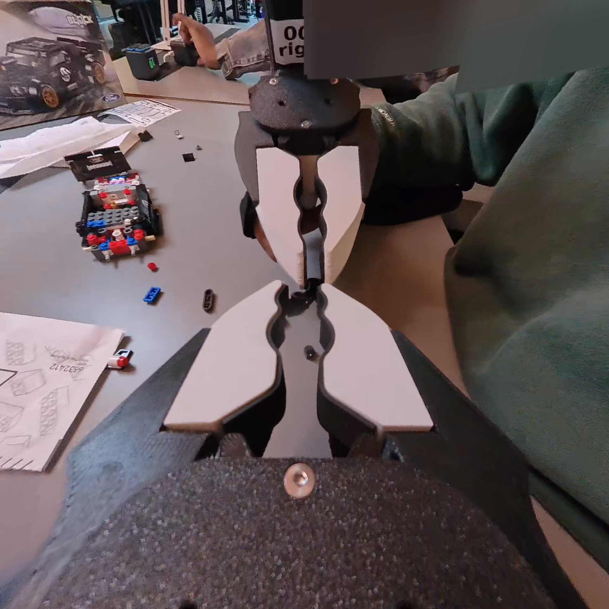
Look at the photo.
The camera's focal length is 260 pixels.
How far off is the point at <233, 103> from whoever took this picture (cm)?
~56.4 cm.
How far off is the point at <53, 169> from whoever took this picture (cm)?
~35.7 cm.
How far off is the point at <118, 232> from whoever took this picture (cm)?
~26.2 cm.
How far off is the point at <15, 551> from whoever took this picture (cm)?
~13.2 cm.
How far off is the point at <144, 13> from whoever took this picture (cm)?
~265.6 cm.
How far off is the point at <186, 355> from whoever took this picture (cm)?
~8.2 cm.
